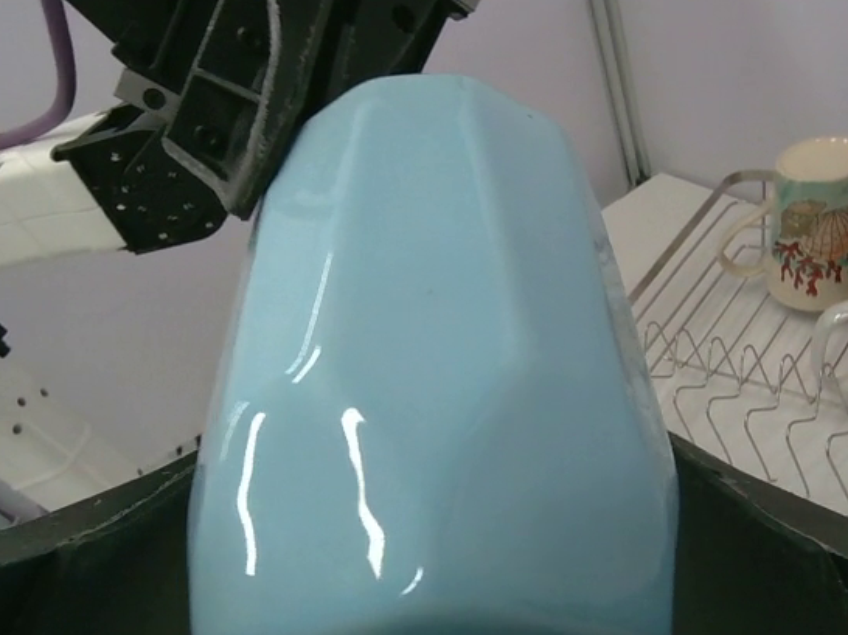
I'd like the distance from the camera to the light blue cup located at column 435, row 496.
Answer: 6.5cm
